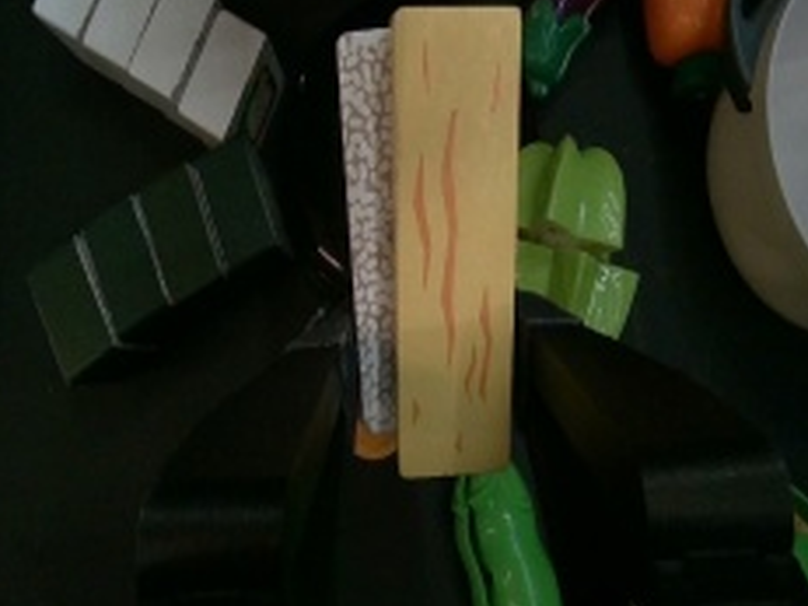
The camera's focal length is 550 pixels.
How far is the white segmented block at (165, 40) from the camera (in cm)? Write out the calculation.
Real size ≈ 2.3 cm
Edge pixels: (143, 31), (198, 54)
Apparent size = sqrt((198 - 143)^2 + (54 - 31)^2) = 60 px
Distance = focal length * real size / apparent size = 550 * 2.3 / 60 = 21.1 cm
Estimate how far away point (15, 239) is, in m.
0.23
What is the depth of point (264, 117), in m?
0.23
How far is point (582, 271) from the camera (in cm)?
20.1
